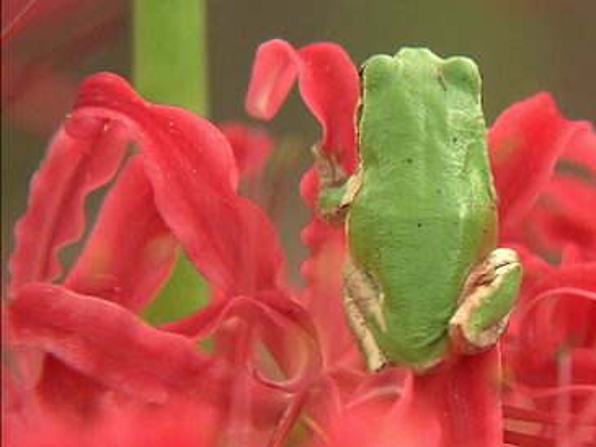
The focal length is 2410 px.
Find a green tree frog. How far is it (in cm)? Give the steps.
Position in the image: (420, 216)
Edges: (410, 49), (430, 369)
Size in the image = √((430 - 410)² + (369 - 49)²) = 321 px
True size ≈ 3.3 cm
Distance from the camera = focal length × true size / size in the image = 2410 × 3.3 / 321 = 24.8 cm
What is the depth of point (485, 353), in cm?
24.6
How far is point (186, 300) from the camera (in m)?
0.255
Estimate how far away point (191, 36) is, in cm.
25.0
